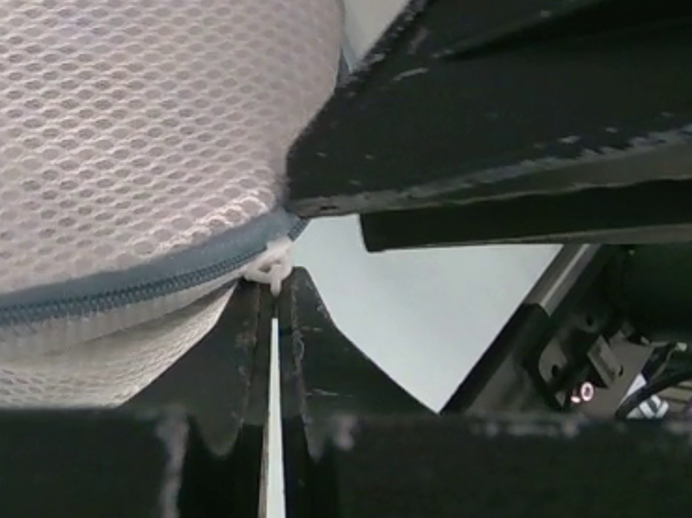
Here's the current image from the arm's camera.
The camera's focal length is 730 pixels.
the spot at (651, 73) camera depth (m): 0.099
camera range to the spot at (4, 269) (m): 0.118
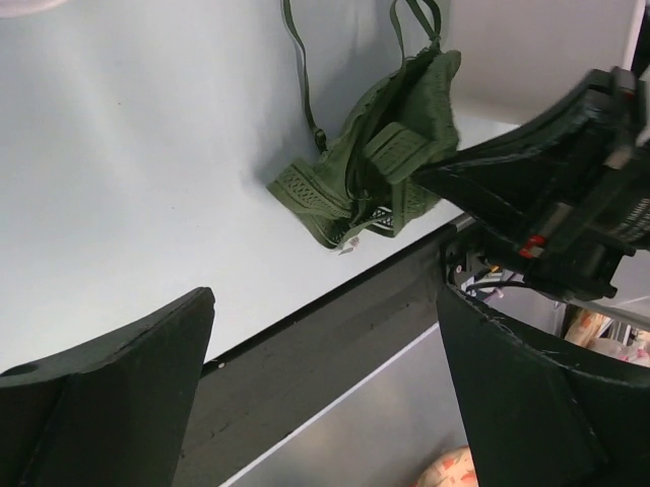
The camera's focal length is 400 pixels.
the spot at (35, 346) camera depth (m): 0.237
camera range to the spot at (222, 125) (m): 0.270
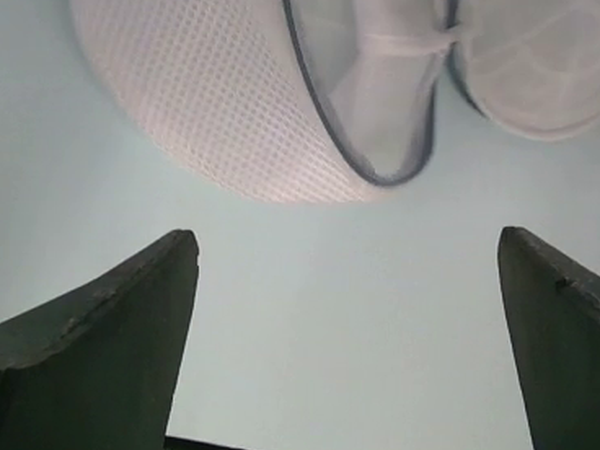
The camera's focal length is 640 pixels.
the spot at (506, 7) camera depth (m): 0.333
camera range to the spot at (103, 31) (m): 0.255
